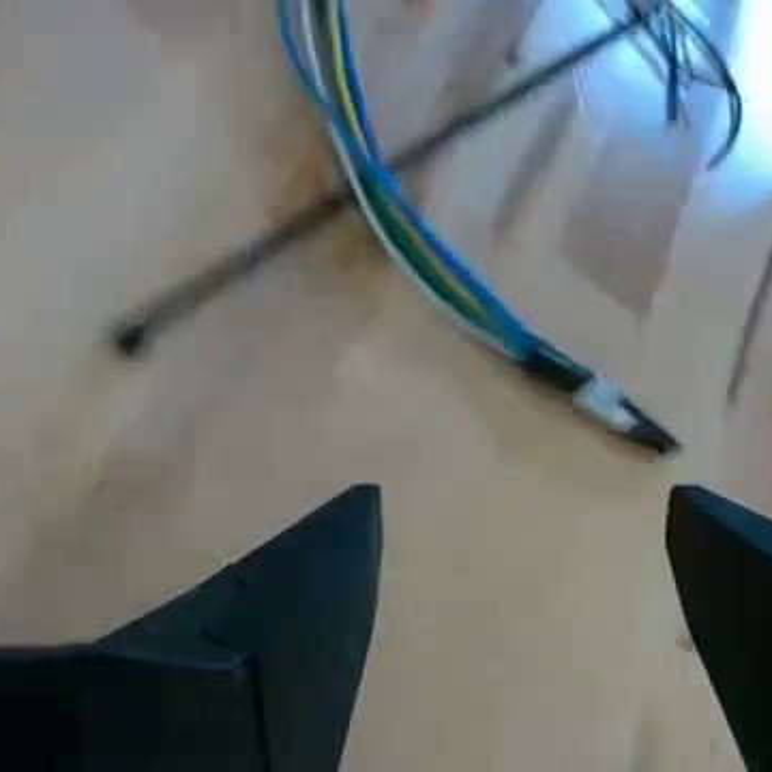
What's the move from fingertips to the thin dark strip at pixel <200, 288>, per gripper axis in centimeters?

8.2 centimeters to the left, then 1.5 centimeters up, then 10.6 centimeters forward

